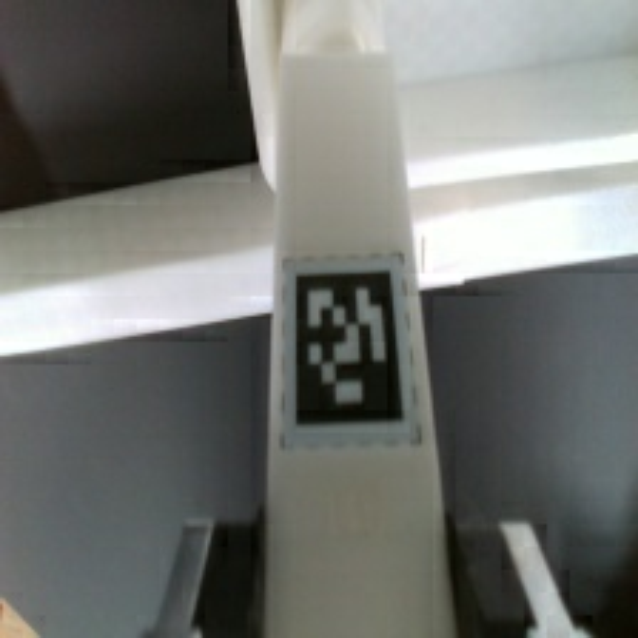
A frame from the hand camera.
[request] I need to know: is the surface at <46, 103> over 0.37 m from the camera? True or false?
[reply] False
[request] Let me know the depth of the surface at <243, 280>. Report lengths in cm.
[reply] 17.3 cm
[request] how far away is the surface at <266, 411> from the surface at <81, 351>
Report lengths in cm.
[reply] 10.1 cm
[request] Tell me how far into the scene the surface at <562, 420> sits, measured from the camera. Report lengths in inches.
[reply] 10.5 in
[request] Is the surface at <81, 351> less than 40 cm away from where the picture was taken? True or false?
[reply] True
